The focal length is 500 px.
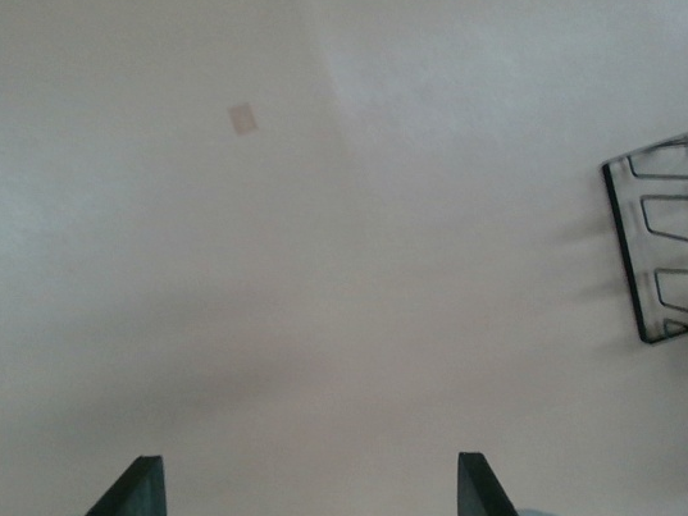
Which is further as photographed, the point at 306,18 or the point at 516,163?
the point at 516,163

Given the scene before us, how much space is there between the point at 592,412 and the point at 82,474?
62.5 cm

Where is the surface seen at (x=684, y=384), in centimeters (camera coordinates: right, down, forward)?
(42.4, 15.8, 60.6)

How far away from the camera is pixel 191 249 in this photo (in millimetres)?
549

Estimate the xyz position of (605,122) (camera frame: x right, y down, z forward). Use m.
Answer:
(0.291, -0.151, 0.555)

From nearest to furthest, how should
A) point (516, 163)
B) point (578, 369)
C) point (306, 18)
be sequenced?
point (306, 18) → point (516, 163) → point (578, 369)

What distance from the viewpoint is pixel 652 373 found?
602 millimetres

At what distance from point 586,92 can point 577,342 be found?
0.287 meters

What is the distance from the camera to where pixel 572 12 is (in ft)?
1.758

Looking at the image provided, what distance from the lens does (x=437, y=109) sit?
1.781ft

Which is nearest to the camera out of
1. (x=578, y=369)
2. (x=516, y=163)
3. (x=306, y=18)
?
(x=306, y=18)

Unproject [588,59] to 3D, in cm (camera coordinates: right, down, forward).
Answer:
(26.6, -21.6, 54.4)

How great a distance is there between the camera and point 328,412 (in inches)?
23.08

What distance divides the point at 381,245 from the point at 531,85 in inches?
9.38

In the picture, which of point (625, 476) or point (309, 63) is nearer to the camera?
point (309, 63)

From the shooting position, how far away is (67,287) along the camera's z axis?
547 mm

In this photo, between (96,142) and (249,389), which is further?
(249,389)

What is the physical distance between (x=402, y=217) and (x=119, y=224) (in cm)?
31.1

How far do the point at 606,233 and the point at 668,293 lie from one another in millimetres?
110

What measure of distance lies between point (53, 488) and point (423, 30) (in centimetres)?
67.5

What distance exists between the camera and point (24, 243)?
538mm

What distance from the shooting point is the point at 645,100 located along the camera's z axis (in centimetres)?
55.3

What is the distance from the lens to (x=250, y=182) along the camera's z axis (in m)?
0.542
